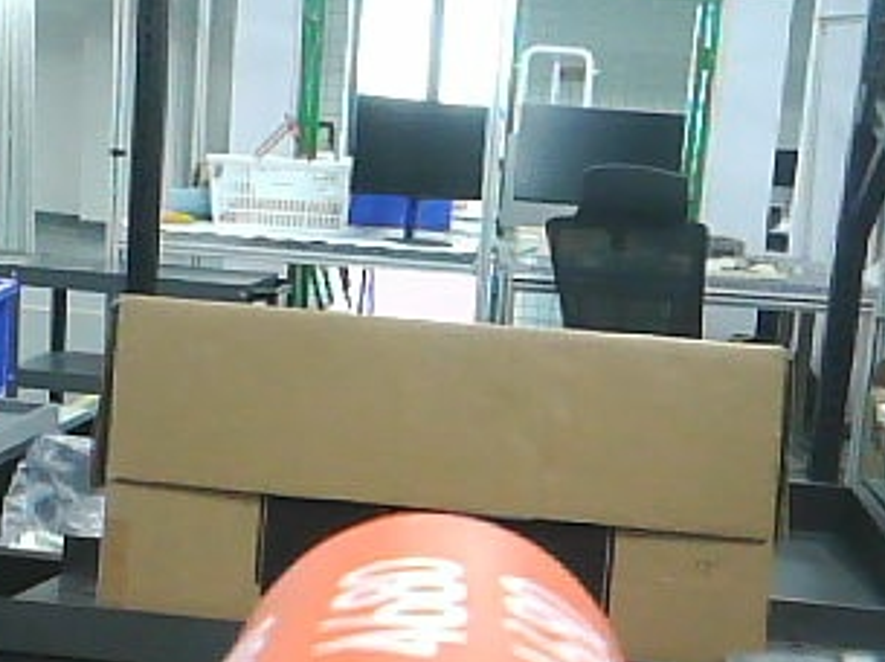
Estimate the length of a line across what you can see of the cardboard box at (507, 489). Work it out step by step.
Actual size ≈ 44.8 cm
Endpoints: (107, 460), (779, 510)
Size in pixels = √((779 - 107)² + (510 - 460)²) = 674 px
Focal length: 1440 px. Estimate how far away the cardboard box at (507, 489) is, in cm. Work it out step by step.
Distance = focal length × actual size / size in pixels = 1440 × 44.8 / 674 = 95.7 cm
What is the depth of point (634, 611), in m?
0.966
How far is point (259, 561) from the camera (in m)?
0.975
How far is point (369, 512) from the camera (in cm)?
97.3
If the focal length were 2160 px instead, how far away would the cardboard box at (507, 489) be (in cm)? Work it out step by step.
Distance = focal length × actual size / size in pixels = 2160 × 44.8 / 674 = 143.6 cm
